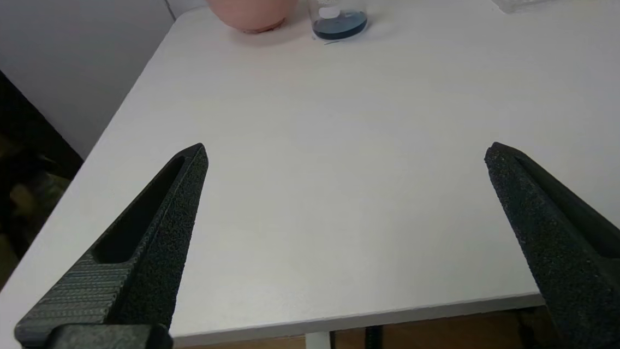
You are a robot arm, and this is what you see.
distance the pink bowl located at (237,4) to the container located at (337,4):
13.8cm
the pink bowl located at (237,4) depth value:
45.9cm
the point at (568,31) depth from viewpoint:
35.7cm
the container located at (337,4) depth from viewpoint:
41.5cm
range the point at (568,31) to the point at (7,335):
56.1cm
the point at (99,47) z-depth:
72.2cm
